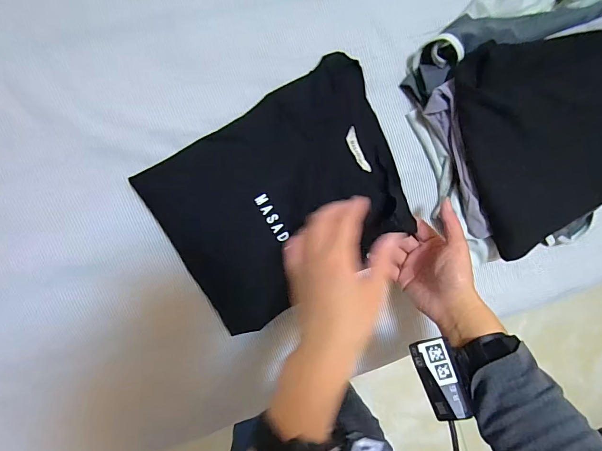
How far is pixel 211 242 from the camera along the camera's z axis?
0.403 m

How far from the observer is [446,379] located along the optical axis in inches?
13.43

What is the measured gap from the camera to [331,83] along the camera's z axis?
39.6 cm

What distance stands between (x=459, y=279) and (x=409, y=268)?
0.072 m

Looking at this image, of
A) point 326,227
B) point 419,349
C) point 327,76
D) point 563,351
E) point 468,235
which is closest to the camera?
point 326,227

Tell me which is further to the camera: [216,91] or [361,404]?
[361,404]

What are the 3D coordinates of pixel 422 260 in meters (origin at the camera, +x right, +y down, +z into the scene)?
(0.141, 0.041, 0.436)

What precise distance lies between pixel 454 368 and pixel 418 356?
0.033m

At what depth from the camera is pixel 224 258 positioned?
1.336 ft

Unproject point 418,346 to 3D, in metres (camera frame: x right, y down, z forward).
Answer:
(0.112, 0.115, 0.357)

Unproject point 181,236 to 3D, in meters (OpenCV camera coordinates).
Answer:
(-0.130, 0.012, 0.400)

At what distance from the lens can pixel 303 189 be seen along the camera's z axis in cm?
40.0

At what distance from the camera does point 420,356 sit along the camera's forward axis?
1.161ft

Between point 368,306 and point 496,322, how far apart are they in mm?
153

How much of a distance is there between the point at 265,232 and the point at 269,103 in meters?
0.136

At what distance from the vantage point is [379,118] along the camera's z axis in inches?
17.20

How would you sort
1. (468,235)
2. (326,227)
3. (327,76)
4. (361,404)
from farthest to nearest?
1. (361,404)
2. (468,235)
3. (327,76)
4. (326,227)

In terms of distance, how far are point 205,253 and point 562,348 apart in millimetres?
1228

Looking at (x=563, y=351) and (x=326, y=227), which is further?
(x=563, y=351)

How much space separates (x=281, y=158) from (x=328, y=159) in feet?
0.174

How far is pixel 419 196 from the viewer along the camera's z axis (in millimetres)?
465

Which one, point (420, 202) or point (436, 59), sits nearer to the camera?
point (436, 59)

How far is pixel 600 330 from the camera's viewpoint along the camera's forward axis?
1.146 metres
